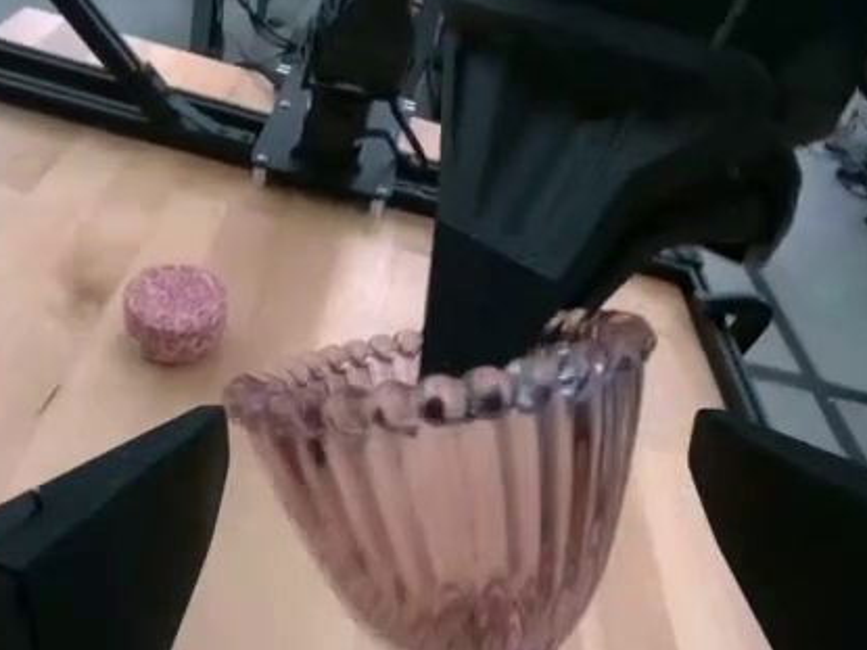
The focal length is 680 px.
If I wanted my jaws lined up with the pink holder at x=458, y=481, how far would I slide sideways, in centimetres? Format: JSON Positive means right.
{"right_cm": -0.4}
